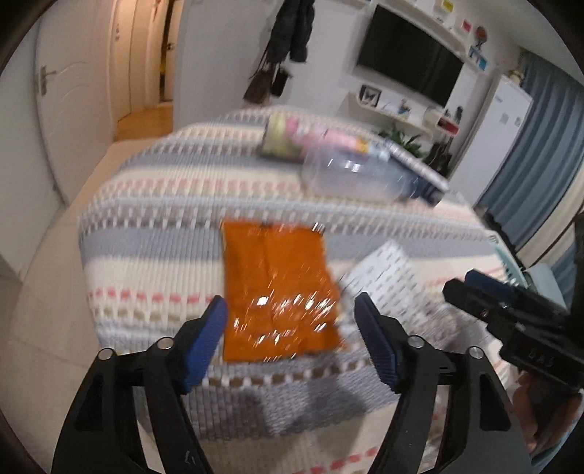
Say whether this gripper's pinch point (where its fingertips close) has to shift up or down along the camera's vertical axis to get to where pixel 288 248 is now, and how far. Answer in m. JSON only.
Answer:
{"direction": "up", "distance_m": 0.029}

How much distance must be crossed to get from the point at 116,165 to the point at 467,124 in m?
3.586

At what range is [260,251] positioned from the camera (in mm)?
167

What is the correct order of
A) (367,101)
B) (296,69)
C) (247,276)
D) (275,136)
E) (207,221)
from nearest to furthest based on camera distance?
1. (247,276)
2. (207,221)
3. (275,136)
4. (296,69)
5. (367,101)

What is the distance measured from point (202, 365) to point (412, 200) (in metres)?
0.336

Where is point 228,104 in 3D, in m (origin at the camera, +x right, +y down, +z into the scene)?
(-0.495, -1.062, 1.468)

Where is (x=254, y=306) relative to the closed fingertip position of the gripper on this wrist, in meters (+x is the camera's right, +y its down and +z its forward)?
(-0.024, 0.007, 0.007)

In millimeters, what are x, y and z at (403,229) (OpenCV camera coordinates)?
(134, -14, 248)

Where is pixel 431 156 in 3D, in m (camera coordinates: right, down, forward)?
(1.580, -0.962, 2.067)

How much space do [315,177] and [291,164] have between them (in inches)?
2.41

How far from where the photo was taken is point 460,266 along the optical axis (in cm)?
24.1

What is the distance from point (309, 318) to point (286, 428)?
7.6cm

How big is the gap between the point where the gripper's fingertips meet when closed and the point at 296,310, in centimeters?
1.8

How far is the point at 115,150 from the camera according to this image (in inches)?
57.49

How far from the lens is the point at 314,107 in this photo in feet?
5.256

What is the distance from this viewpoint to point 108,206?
162 millimetres

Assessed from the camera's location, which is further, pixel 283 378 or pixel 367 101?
pixel 367 101

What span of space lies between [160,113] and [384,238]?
9.759 ft

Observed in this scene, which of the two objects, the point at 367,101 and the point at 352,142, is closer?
the point at 352,142

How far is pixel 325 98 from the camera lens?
1.554 meters

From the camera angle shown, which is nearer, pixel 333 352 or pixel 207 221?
pixel 333 352

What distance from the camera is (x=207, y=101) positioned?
141.3 cm

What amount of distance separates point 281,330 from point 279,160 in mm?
204

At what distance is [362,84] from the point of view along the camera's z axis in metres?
1.471

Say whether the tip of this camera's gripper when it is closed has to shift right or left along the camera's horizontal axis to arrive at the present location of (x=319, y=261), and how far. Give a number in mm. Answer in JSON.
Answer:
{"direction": "right", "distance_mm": 22}

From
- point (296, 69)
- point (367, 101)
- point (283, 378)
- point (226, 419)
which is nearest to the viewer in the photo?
point (226, 419)

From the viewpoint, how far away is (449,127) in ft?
5.609
